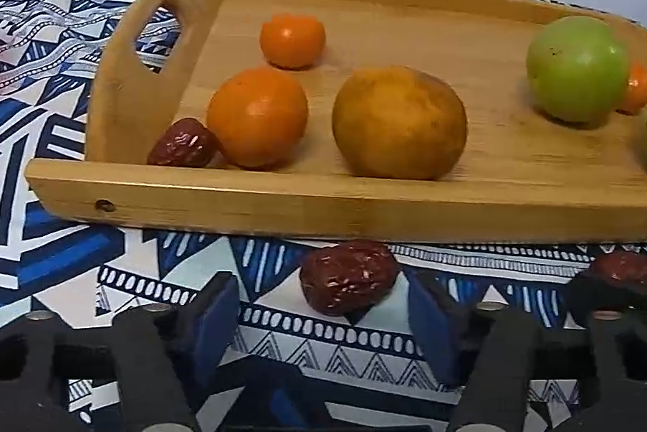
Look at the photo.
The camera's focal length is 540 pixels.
Q: To protect a centred gripper from the wooden tray near (582, 196), on which side should a bumper pad go, left or right?
A: Right.
Q: To blur out the part of the wooden tray near (582, 196) for privacy, which half of the image should I blur, left or right?
A: Right.
